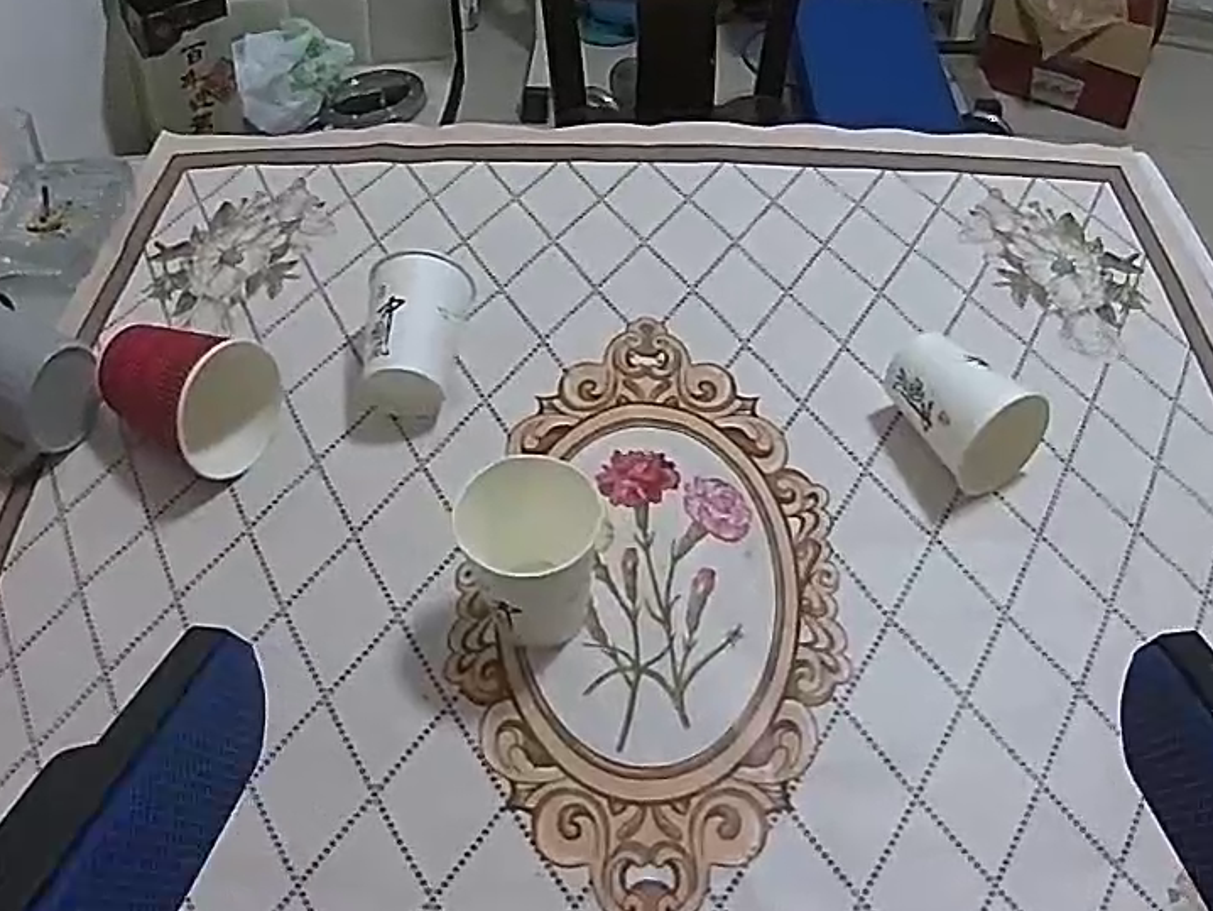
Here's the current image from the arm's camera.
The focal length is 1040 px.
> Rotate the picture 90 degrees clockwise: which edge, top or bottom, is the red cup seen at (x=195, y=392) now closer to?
Top
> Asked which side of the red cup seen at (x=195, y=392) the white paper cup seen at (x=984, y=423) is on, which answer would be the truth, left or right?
Right
